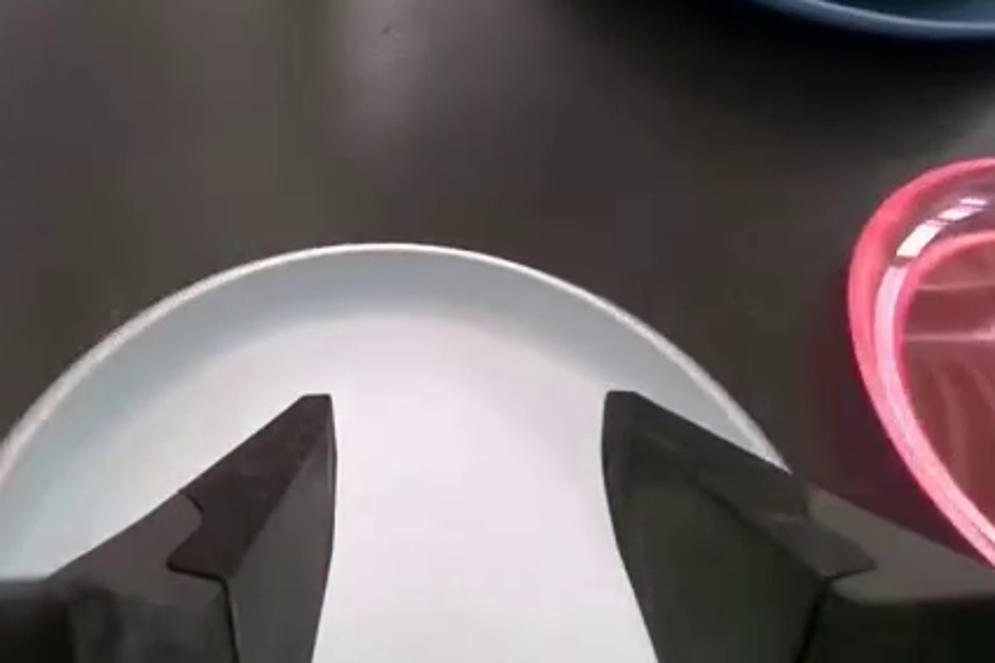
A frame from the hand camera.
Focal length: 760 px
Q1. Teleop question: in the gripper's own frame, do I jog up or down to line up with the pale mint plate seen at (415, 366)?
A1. Down

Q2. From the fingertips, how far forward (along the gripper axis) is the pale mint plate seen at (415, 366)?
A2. 3.4 inches

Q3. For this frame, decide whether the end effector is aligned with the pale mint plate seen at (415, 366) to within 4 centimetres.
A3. Yep

